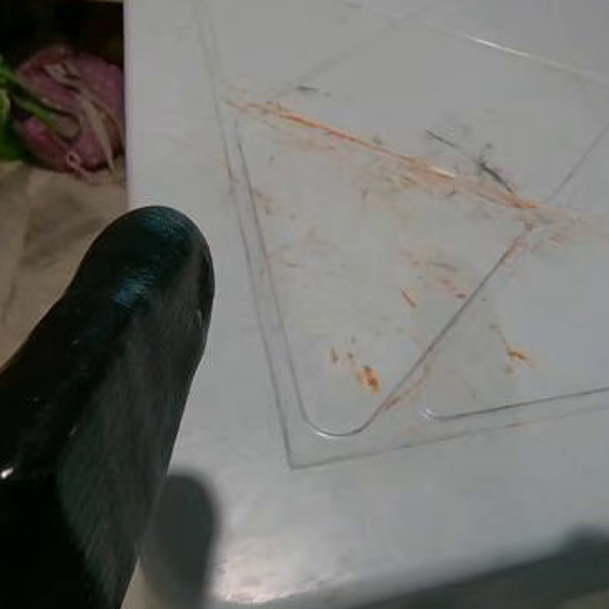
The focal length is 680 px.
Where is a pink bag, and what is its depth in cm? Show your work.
Location: (79, 138)
Edge pixels: (70, 47), (70, 170)
Size in pixels = 170 − 47 = 123 px
True size ≈ 22.1 cm
Distance = focal length × true size / size in pixels = 680 × 22.1 / 123 = 122.2 cm
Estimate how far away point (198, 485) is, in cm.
13.8
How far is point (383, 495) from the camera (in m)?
0.142
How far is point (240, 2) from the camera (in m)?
0.315
